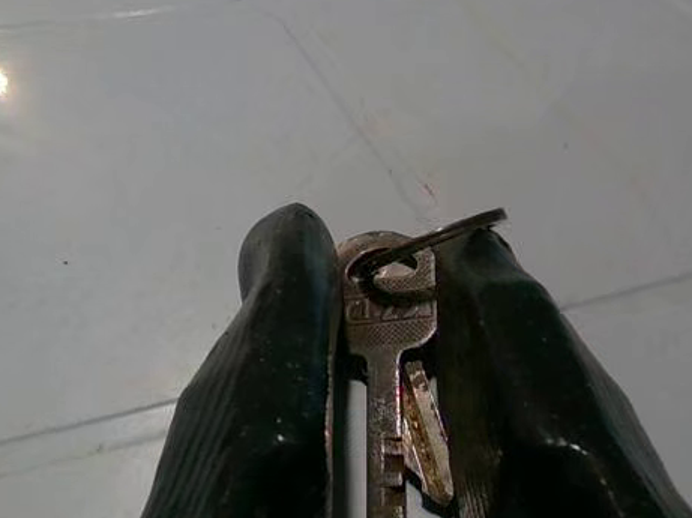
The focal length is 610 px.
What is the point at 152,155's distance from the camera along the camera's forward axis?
0.126 m

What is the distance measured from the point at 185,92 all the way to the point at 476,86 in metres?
0.069

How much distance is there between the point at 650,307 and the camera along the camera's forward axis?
11.1cm

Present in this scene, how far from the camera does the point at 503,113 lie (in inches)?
5.52

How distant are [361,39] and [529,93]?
45 millimetres

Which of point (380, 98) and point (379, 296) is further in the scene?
point (380, 98)

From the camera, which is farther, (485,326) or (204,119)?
(204,119)

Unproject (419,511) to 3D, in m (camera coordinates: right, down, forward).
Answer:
(0.010, 0.036, 0.088)

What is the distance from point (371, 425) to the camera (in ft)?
0.303

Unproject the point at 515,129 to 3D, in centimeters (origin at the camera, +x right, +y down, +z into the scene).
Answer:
(3.8, -2.9, 13.7)

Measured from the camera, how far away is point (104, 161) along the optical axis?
0.124 metres

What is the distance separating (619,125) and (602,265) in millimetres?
45

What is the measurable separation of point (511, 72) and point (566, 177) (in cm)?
3.7

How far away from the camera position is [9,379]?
0.096m

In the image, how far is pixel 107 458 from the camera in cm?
8.9

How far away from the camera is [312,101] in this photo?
0.139m
